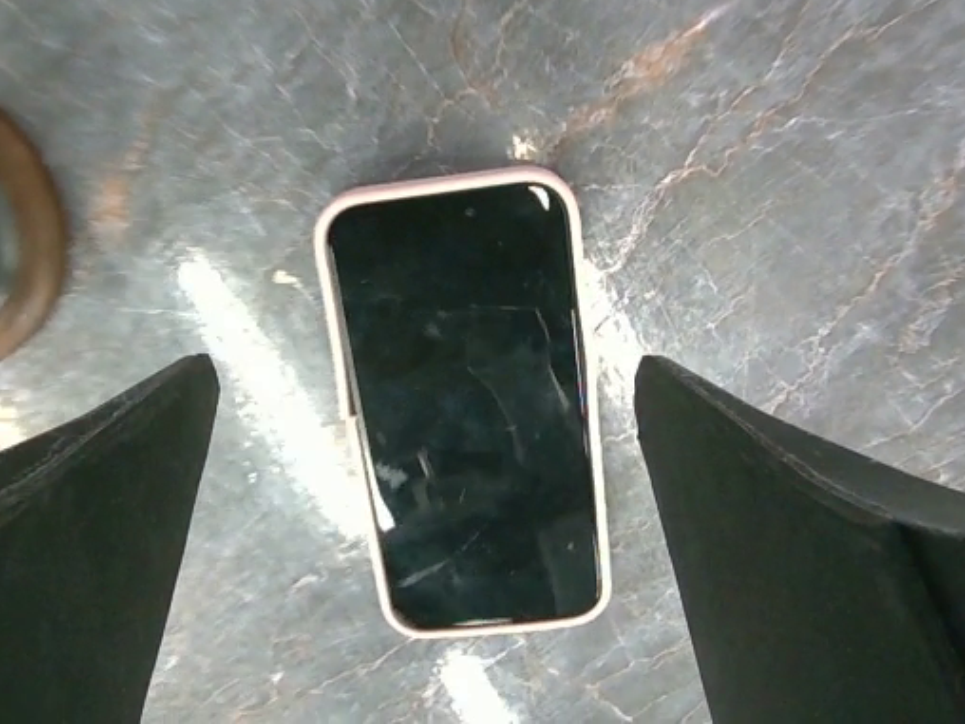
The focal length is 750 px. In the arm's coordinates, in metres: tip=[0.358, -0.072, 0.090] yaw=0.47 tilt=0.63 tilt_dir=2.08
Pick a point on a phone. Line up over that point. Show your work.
Phone: pixel (464, 367)
Where the gripper would land: (433, 288)
Offset right in the image ≈ 0.009 m
Offset up in the image ≈ -0.025 m
Image right, in the arm's axes = (cos(yaw), sin(yaw)) = (cos(0.47), sin(0.47)) = (0.892, 0.453)
Image up, in the arm's axes = (-sin(yaw), cos(yaw)) = (-0.453, 0.892)
Move = offset right × image right + offset up × image up = 0.009 × (0.892, 0.453) + (-0.025) × (-0.453, 0.892) = (0.019, -0.018) m
New position = tip + move = (0.358, -0.072) + (0.019, -0.018) = (0.377, -0.090) m
Distance to move = √(0.019² + (-0.018)²) = 0.026 m
Lined up already (within 0.02 m)? 0.026 ≥ 0.02, so no
